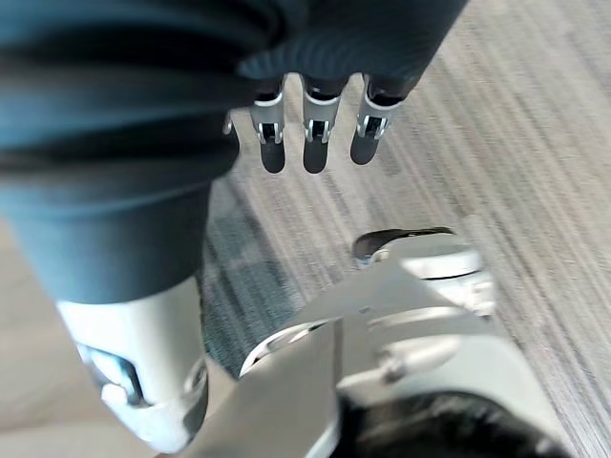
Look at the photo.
Which is nearer to us in this shot, the surface at (147, 232) or the floor at pixel (496, 115)?
=> The surface at (147, 232)
Checking: how far is the surface at (229, 405) from my camera right now?
=> About 11.6 cm
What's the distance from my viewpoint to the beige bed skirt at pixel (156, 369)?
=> Beige bed skirt not visible
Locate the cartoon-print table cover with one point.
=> Cartoon-print table cover not found
what depth is the surface at (585, 275) at
=> About 48.7 cm
